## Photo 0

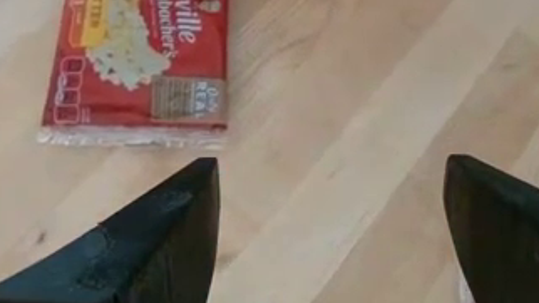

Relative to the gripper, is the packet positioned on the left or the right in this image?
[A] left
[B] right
[A]
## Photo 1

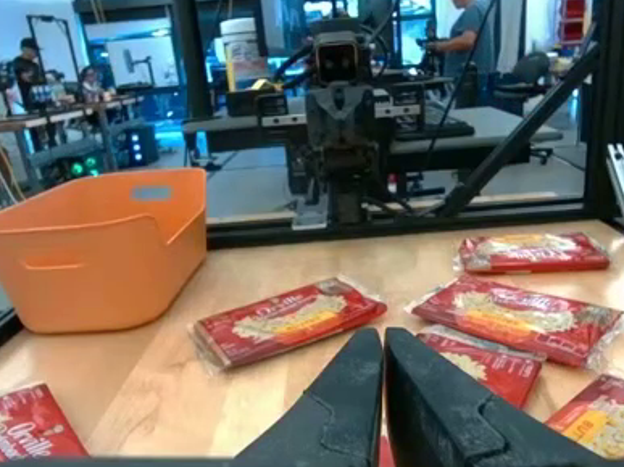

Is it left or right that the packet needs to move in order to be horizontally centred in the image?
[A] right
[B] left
[B]
